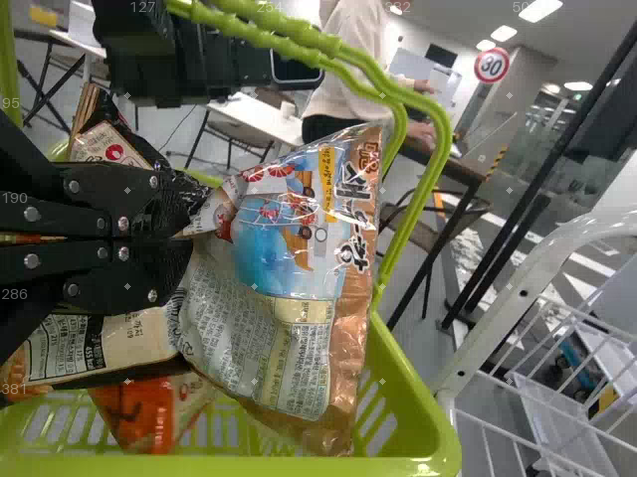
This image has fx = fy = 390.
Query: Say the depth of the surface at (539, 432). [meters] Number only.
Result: 1.65
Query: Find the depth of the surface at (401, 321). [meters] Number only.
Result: 2.14
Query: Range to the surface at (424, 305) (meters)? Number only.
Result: 2.27
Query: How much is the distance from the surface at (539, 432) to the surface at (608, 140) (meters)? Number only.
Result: 1.27
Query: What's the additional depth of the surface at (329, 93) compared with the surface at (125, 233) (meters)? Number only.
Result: 1.34
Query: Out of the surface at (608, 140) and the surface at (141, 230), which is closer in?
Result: surface at (141, 230)
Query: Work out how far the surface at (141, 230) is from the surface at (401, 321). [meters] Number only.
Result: 2.11
